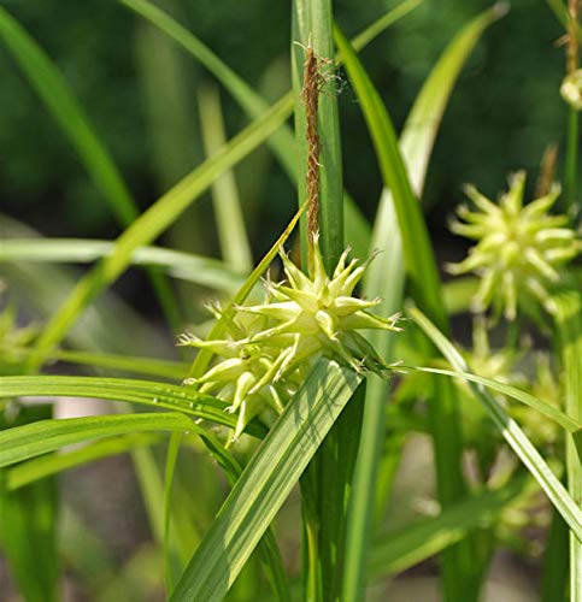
How far is the arching blade of grass located at (392, 285) from me, looking through this camera (inches)?
Answer: The arching blade of grass located at (392, 285) lies at roughly 14.6 inches from the camera.
How far is the spiky seed pod located at (292, 336) from me, looking through this camera (inches)?
Answer: The spiky seed pod located at (292, 336) lies at roughly 11.2 inches from the camera.
How far is the point at (257, 356) from me, looking through this camera (inches)?
Answer: The point at (257, 356) lies at roughly 11.5 inches from the camera.
How far is the point at (140, 388) from me, looking through this camera (inches)?
Answer: The point at (140, 388) lies at roughly 11.3 inches from the camera.
How far is the point at (495, 267) from me, looking through this camera (inches)?
Answer: The point at (495, 267) lies at roughly 14.7 inches from the camera.
How far is the point at (225, 348) from me, looking through this camera (inches)?
Answer: The point at (225, 348) lies at roughly 11.5 inches from the camera.
